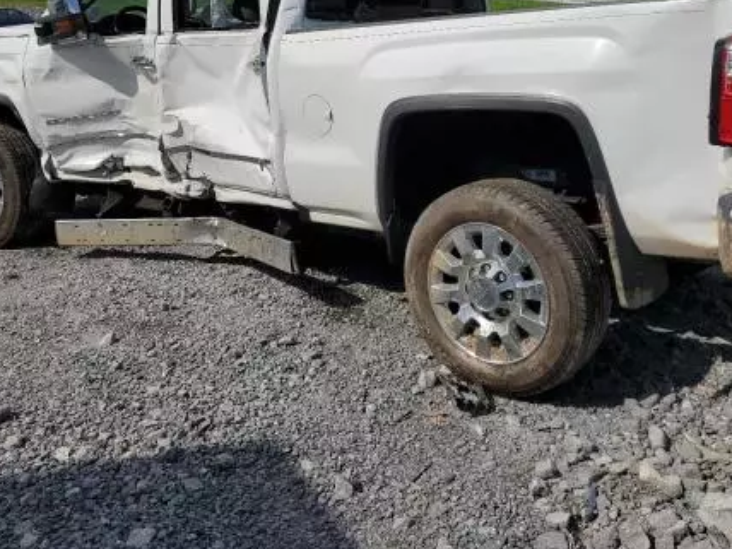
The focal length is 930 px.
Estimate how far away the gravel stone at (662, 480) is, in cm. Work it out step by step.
Opposite edges: (637, 467), (683, 492)
Actual span ~ 18.6 cm
Span in the image = sqrt((683 - 637)**2 + (492 - 467)**2) = 52 px
Distance from the camera = focal length * actual span / span in the image = 930 * 18.6 / 52 = 332.7 cm
